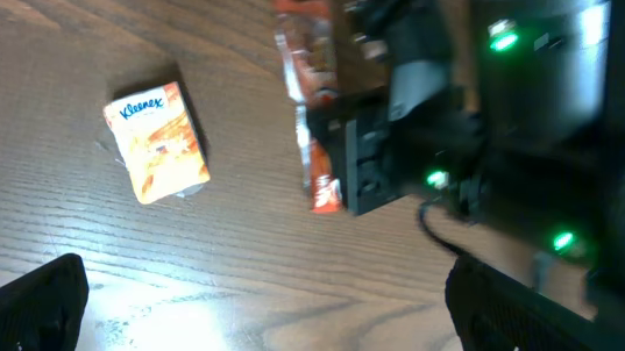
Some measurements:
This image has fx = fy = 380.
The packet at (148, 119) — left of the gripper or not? yes
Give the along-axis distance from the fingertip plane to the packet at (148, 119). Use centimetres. about 17 centimetres
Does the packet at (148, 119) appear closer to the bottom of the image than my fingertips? no
